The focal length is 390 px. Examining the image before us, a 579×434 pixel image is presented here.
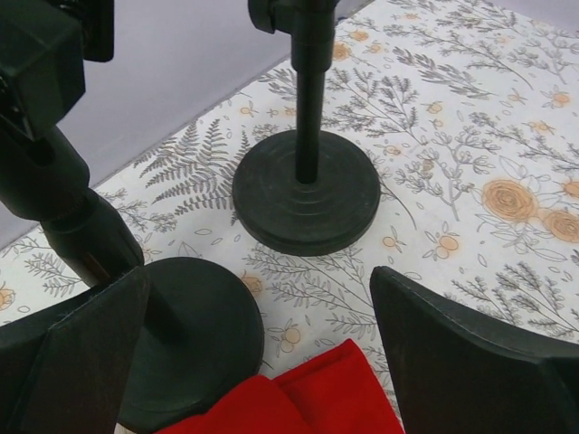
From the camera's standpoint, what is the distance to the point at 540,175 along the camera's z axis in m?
0.317

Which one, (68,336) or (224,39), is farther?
(224,39)

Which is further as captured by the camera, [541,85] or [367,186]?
[541,85]

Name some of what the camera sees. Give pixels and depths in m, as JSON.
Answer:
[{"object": "red cloth", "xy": [306, 392], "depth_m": 0.209}]

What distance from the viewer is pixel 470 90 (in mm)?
372

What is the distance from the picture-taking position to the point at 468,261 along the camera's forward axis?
275mm

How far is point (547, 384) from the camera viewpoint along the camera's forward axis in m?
0.059

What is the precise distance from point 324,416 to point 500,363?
0.155m

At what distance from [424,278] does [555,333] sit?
8.2 cm

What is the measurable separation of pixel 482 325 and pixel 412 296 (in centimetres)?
2.4

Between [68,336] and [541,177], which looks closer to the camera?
[68,336]

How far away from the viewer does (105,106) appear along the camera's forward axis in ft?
1.047

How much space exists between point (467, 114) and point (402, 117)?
58 mm

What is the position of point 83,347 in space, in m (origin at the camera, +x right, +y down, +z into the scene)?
(-0.051, 0.032, 0.092)

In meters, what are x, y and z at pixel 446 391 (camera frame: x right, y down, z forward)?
(0.036, 0.040, 0.090)

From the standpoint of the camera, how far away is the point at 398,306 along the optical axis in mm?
122

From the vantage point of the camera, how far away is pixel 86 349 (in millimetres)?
93

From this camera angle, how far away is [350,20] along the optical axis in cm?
43.5
